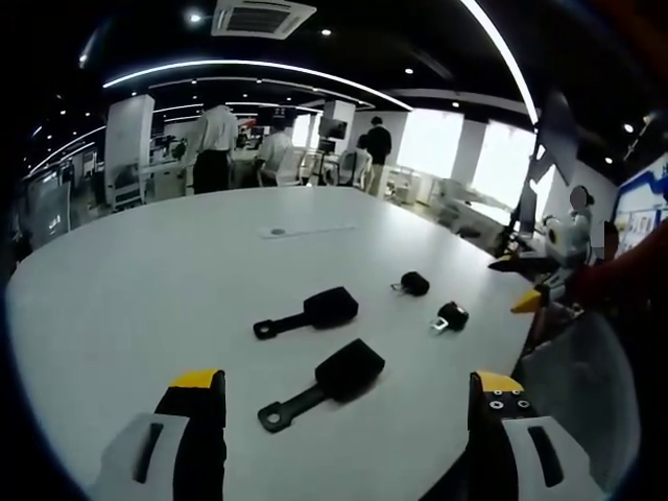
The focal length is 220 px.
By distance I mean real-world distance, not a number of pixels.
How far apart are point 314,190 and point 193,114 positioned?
571.6 centimetres

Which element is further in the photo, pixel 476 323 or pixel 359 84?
pixel 359 84

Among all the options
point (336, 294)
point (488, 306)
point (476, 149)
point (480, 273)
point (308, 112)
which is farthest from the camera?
point (308, 112)

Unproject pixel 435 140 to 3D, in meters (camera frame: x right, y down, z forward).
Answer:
(2.049, -2.825, 4.045)

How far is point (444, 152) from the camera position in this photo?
13.060 feet

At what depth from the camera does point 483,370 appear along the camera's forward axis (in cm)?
26.9

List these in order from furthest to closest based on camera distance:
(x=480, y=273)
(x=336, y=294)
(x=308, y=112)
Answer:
(x=308, y=112)
(x=480, y=273)
(x=336, y=294)

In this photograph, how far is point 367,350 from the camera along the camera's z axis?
0.818 feet

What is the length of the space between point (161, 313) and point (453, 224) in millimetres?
2576

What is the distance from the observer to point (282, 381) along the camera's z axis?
8.79 inches

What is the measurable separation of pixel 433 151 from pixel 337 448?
5251 millimetres

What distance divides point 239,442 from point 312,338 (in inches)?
6.67

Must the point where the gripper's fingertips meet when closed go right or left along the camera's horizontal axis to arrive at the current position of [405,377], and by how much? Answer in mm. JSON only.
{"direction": "right", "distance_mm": 76}

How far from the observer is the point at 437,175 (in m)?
4.207

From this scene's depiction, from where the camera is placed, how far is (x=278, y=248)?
0.480 metres

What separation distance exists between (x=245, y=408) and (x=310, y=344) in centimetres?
12.2

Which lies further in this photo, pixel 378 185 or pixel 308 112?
pixel 308 112

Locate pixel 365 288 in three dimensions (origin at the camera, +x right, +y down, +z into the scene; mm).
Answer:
(41, 40, 408)

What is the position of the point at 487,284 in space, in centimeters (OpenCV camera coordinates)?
(39.3, 4.7, 51.1)

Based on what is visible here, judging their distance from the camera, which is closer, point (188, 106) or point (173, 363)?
point (173, 363)

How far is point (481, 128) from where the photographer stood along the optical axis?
10.503 ft

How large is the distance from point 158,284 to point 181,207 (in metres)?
0.487

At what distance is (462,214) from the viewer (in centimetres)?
215.8

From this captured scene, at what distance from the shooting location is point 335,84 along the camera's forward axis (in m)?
3.865

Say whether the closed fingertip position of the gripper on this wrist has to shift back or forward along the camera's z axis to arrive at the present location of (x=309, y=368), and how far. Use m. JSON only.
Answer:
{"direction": "forward", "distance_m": 0.131}

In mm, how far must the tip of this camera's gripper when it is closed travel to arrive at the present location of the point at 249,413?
153

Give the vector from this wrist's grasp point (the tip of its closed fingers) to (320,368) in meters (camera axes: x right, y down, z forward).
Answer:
(-0.029, 0.055, 0.111)
